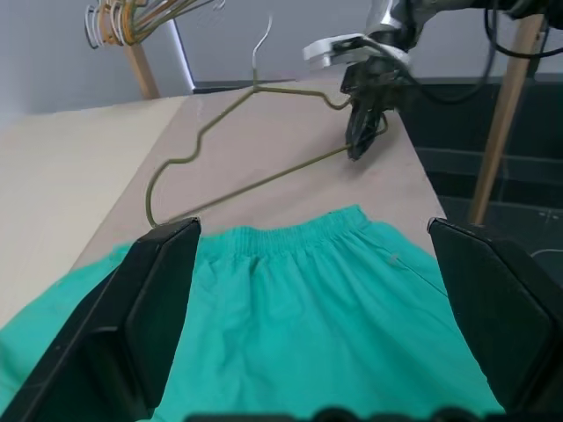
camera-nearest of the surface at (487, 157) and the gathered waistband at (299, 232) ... gathered waistband at (299, 232)
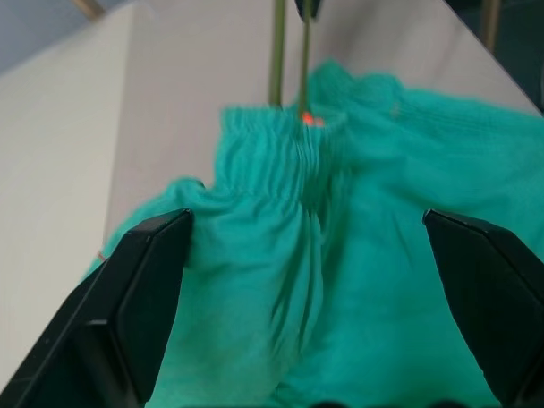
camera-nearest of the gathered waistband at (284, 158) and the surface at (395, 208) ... gathered waistband at (284, 158)
